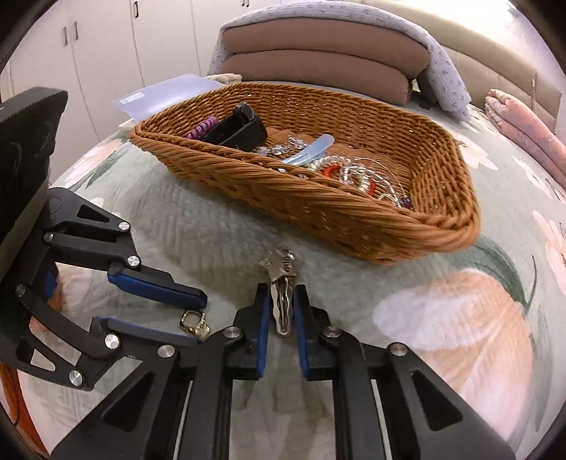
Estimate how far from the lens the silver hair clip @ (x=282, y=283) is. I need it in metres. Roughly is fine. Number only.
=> 0.13
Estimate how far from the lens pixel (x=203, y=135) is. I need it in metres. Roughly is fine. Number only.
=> 0.18
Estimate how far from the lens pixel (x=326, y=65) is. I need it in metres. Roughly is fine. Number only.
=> 0.44
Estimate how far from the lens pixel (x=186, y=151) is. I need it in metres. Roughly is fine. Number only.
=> 0.12
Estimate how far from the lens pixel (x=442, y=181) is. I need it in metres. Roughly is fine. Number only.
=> 0.12
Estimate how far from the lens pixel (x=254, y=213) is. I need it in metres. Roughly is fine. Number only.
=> 0.17
